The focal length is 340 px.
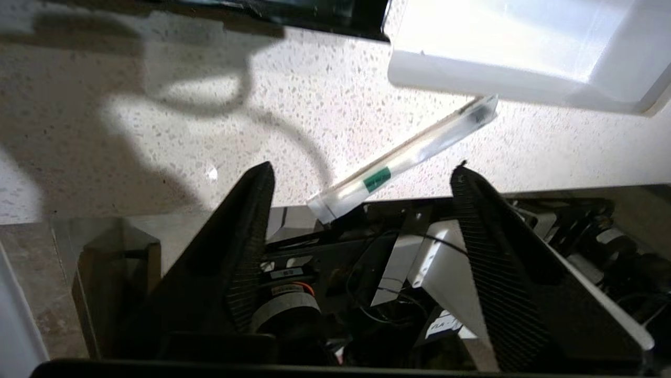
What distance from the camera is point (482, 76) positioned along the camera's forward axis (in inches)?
13.80

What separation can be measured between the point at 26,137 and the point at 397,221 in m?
0.396

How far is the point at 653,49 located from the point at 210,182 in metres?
0.552

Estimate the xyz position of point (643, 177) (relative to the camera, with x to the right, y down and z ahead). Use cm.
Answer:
(56.1, -3.0, 63.3)

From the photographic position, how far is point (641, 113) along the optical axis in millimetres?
506

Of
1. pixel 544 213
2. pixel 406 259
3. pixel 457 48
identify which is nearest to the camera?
pixel 457 48

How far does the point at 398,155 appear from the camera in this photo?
0.348 meters

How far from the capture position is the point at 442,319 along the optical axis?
0.611m

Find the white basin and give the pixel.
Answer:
(525, 47)

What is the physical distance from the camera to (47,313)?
19.78 inches

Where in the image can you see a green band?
(377, 180)

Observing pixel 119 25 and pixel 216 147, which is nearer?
pixel 119 25

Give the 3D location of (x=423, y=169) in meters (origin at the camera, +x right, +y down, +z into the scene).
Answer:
(0.093, -0.026, 0.380)

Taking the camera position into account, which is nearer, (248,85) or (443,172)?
(248,85)

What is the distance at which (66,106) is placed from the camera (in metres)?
0.215

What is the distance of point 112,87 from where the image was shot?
0.717 feet

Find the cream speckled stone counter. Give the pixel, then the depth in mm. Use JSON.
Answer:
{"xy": [157, 132], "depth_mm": 246}

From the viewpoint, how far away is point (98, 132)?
231 mm

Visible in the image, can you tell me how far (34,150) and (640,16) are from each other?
1.935ft

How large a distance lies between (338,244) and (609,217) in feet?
2.039
